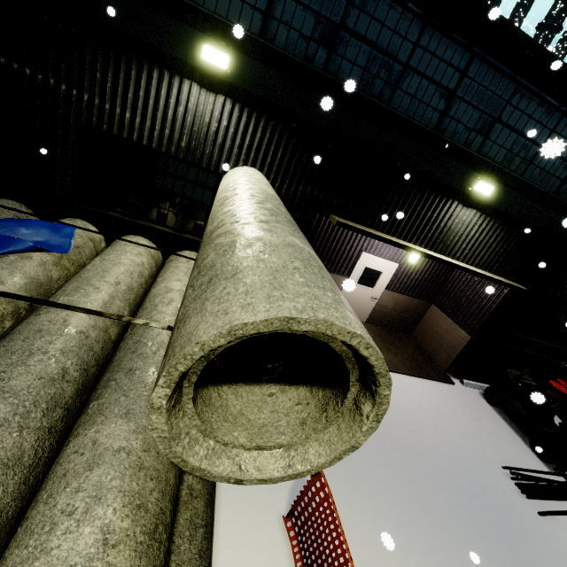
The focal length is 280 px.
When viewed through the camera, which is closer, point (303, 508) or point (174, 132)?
point (303, 508)

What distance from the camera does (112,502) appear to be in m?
1.98

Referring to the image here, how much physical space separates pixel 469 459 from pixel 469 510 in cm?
142

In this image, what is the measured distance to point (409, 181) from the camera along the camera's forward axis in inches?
247

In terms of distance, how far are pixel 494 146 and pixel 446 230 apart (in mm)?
2004

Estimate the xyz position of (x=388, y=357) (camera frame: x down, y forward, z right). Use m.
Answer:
(2.33, 8.93, 3.31)

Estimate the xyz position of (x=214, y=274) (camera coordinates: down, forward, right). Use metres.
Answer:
(-0.05, 1.47, -0.36)

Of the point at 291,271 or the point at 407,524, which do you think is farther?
the point at 407,524

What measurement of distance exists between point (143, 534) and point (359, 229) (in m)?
5.69

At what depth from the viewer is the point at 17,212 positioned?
5.00 metres

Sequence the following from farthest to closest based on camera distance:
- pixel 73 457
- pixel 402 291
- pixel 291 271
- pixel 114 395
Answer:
1. pixel 402 291
2. pixel 114 395
3. pixel 73 457
4. pixel 291 271

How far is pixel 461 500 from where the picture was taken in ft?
17.4

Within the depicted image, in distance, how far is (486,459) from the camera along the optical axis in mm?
6582

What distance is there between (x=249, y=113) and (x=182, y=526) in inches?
238

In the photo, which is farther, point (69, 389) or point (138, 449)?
point (69, 389)

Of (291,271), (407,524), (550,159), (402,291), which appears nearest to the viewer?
(291,271)

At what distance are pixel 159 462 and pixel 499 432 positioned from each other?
9052 millimetres

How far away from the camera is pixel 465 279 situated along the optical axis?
31.5ft

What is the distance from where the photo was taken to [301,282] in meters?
1.30

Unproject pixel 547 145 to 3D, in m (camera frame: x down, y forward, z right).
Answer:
(-1.25, 2.57, 2.39)

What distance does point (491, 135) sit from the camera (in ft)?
20.4

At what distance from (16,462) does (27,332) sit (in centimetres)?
135

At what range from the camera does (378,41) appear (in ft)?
16.9
